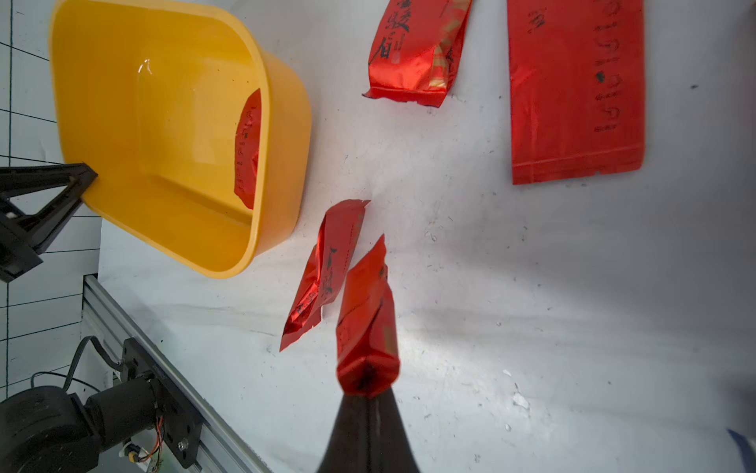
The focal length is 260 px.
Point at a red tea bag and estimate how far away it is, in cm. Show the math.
Location: (327, 267)
Endpoints: (301, 336), (352, 200)
Size in pixels = √((352 − 301)² + (336 − 200)²) = 145 px
Actual size ≈ 9.4 cm
Distance from the camera = focal length × actual size / size in pixels = 260 × 9.4 / 145 = 16.9 cm
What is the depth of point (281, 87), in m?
0.16
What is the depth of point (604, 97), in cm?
12.8
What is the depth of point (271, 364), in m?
0.26
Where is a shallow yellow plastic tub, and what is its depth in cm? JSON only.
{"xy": [158, 66], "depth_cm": 26.4}
